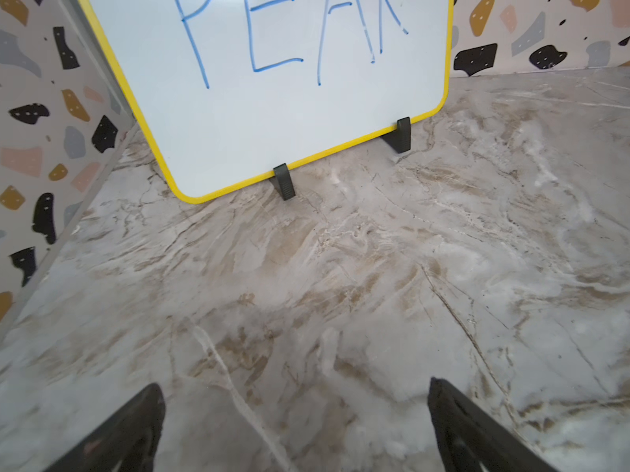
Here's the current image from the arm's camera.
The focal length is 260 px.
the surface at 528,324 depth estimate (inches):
7.4
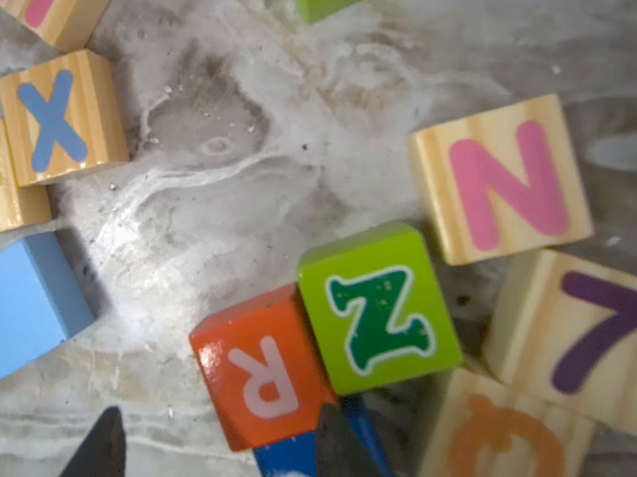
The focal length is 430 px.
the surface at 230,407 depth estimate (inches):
4.4
